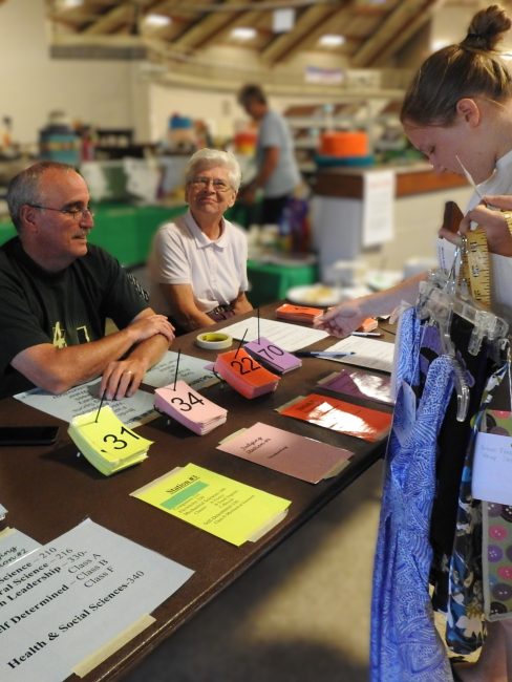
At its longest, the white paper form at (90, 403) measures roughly 0.3 meters.
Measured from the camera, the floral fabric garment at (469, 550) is 1.7 meters away.
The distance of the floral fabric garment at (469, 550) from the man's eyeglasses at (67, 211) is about 1.0 meters.
